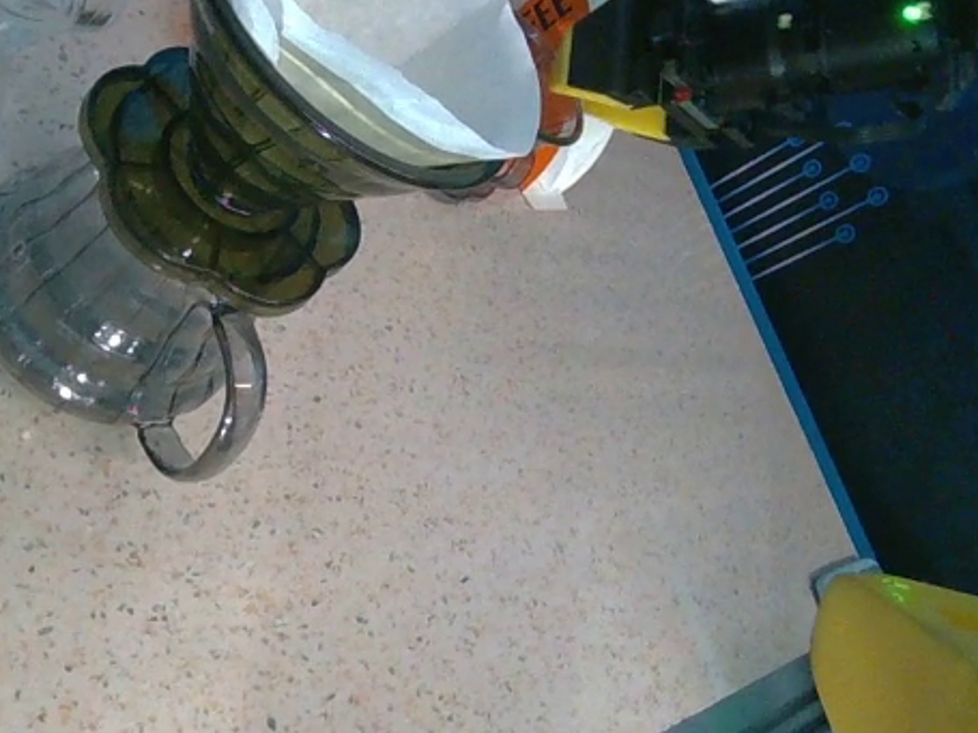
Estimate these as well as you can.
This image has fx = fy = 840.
From the camera's perspective, is 'to the left of the smoky carafe located at (119, 321)' a wrong description of where the white filter located at (387, 9) is?
Options: no | yes
Answer: yes
Supposing the image were spun a quarter turn twice, would the white filter located at (387, 9) lie to the right or left of the smoky carafe located at (119, 321)?
Options: right | left
Answer: left
If you swept your eyes up from the bottom edge of the picture, which of the smoky carafe located at (119, 321) or the white filter located at (387, 9) would you come to first?
Options: the smoky carafe | the white filter
Answer: the smoky carafe
